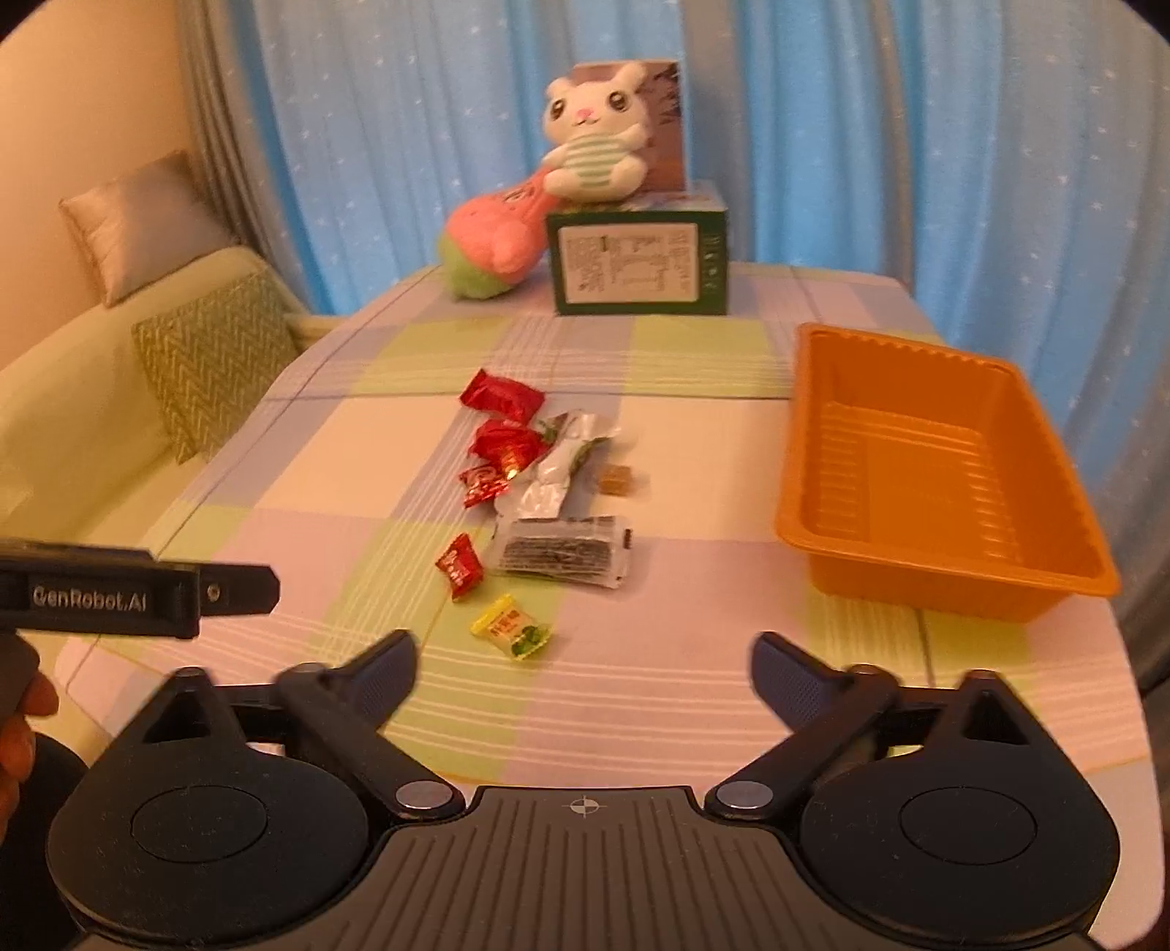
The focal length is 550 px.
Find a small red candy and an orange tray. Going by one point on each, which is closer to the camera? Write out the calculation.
Small red candy: pixel (493, 394), depth: about 45.2 cm
Orange tray: pixel (932, 486), depth: about 35.6 cm
Compare the depths: 35.6 < 45.2
Closer: orange tray
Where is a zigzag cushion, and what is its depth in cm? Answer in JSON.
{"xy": [213, 355], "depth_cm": 104.2}
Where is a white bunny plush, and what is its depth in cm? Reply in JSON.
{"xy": [594, 123], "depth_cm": 50.3}
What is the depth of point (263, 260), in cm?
126.5
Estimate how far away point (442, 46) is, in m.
0.731
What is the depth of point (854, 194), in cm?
69.2
